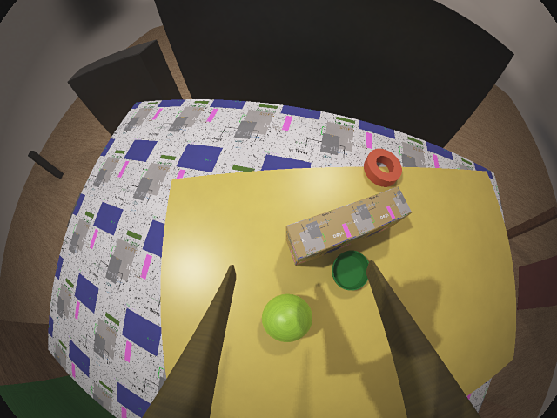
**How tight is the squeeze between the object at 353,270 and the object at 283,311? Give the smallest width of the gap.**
44 millimeters

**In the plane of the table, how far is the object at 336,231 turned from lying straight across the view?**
19 deg

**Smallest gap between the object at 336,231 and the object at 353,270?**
7 millimeters

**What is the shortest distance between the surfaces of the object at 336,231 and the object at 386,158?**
33 millimeters

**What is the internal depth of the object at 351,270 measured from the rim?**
12 millimeters

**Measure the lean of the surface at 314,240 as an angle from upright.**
90 deg

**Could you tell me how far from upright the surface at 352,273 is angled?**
90 deg

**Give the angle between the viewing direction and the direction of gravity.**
22 deg

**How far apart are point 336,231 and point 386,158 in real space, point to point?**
179 millimeters

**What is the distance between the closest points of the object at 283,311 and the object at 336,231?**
37 millimeters

